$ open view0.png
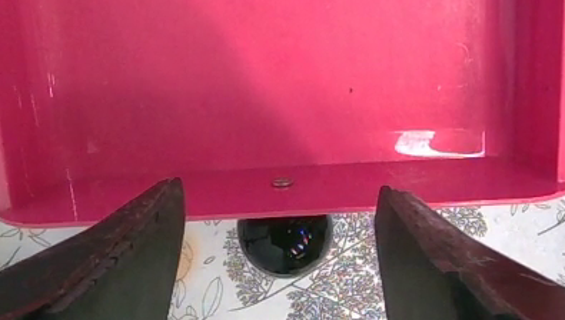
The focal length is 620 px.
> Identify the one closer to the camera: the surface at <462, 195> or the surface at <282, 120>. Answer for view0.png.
The nearer one is the surface at <462, 195>.
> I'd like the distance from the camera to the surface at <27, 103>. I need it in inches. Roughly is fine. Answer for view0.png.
Maybe 8 inches.
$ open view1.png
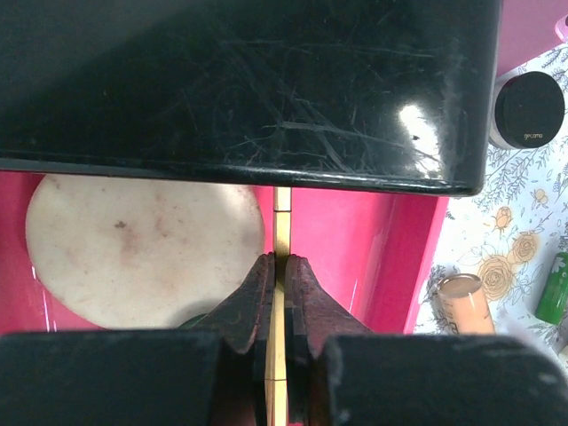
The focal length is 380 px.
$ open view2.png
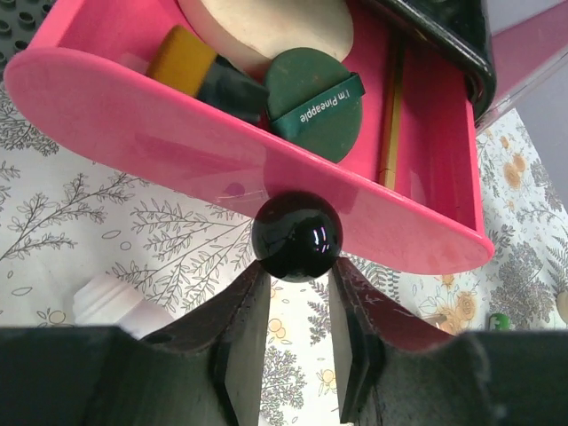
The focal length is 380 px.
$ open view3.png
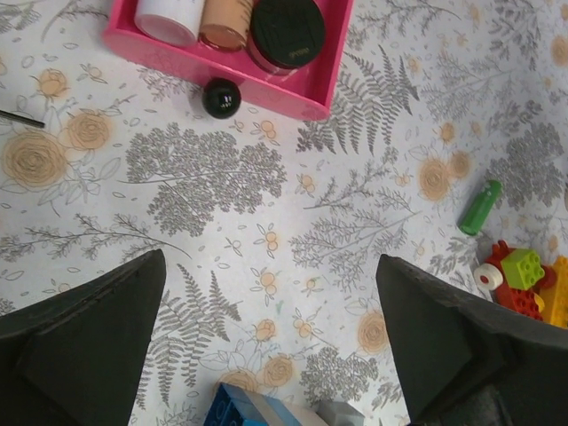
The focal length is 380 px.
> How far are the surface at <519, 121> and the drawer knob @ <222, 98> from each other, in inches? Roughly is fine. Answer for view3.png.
About 15 inches apart.
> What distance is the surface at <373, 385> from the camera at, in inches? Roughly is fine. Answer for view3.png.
That's 15 inches.
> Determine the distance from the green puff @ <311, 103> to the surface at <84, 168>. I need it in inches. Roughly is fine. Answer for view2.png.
~7 inches
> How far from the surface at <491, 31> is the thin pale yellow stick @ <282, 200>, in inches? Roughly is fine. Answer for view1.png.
I get 3 inches.
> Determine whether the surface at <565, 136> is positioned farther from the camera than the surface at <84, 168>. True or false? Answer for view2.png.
True
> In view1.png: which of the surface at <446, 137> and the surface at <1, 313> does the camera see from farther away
The surface at <1, 313> is more distant.
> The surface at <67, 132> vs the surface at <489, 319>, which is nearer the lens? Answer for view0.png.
The surface at <489, 319> is in front.
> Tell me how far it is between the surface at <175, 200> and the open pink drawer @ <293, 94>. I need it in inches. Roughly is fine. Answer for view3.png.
They're about 5 inches apart.
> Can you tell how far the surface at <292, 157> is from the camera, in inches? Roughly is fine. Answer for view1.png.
4 inches from the camera.
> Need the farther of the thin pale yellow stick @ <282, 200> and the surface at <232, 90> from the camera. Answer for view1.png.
The thin pale yellow stick @ <282, 200> is the more distant one.
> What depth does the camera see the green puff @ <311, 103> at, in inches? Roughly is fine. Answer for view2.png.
6 inches.
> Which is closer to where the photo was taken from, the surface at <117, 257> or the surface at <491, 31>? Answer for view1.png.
The surface at <491, 31> is nearer the lens.
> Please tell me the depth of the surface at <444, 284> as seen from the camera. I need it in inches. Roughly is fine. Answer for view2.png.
About 15 inches.
